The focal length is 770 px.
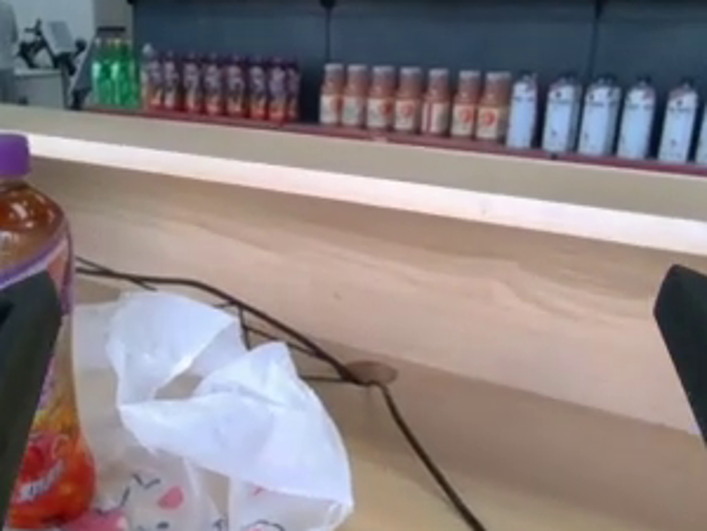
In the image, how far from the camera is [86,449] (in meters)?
0.443

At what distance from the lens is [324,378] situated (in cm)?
62.4

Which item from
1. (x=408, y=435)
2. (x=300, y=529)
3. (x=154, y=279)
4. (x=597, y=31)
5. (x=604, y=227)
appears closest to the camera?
(x=300, y=529)

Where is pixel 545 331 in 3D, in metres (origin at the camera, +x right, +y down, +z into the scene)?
(0.148, 0.053, 0.602)

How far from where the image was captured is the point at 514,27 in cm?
213.8

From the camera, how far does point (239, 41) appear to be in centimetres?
245.7

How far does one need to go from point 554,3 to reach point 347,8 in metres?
0.580

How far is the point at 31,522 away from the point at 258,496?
0.136 m

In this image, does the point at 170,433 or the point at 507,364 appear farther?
the point at 507,364

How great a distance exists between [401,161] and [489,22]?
170.4 cm

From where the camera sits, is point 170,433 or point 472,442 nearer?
point 170,433

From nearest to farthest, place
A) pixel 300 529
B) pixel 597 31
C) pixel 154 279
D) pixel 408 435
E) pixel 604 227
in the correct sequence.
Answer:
pixel 300 529 < pixel 604 227 < pixel 408 435 < pixel 154 279 < pixel 597 31

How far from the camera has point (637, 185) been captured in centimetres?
53.1

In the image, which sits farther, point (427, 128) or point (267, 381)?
point (427, 128)

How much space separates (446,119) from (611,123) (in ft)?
1.369

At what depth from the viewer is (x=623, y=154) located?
193.4cm

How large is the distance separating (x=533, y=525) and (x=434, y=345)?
0.720ft

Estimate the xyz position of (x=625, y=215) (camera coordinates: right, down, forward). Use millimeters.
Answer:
(154, -27, 449)

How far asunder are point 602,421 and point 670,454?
0.181 ft

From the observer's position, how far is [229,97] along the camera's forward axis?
228.0 cm

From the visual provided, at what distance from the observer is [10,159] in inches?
14.93

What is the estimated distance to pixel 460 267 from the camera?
2.042ft

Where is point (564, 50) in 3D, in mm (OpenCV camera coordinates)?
(552, -555, 2104)
